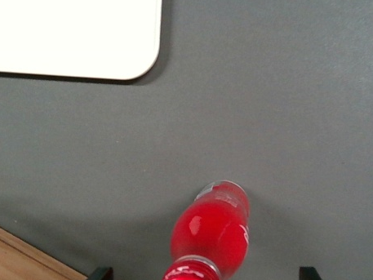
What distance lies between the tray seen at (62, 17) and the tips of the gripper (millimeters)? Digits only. 288
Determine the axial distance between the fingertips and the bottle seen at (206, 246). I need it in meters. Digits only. 0.026
